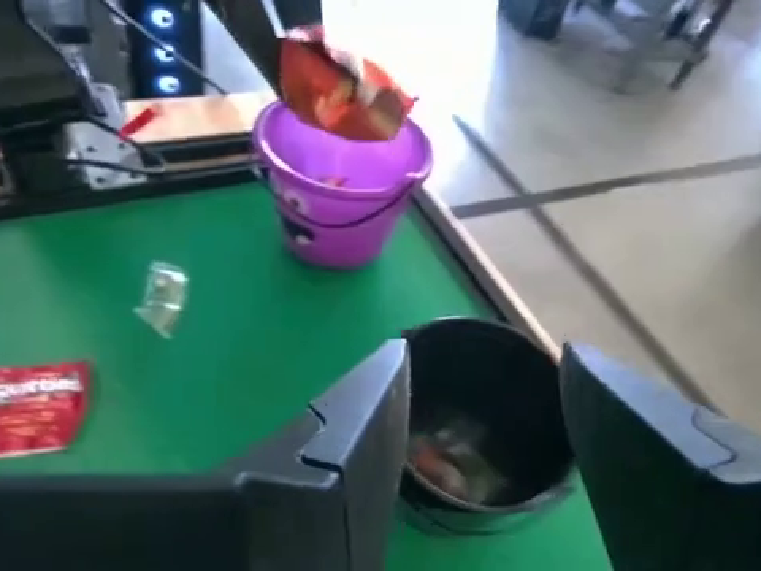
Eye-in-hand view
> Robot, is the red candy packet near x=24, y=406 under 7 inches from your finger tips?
Nope
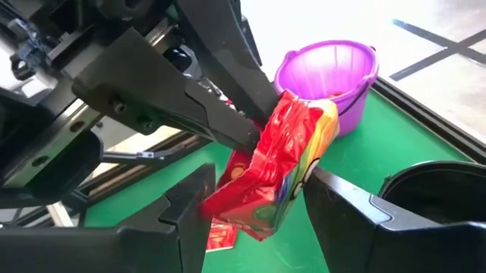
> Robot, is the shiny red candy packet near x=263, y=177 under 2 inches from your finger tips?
Yep
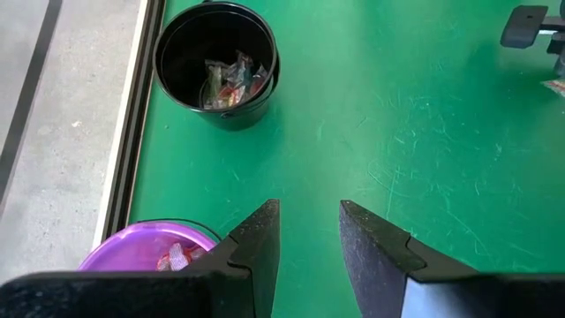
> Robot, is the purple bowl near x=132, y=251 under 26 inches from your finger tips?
Yep
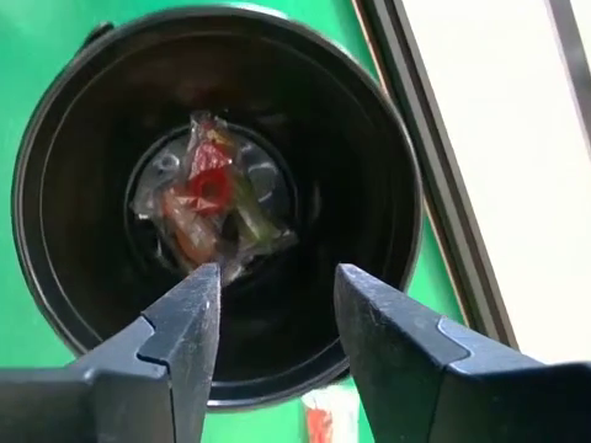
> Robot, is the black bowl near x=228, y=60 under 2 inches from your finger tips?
Nope
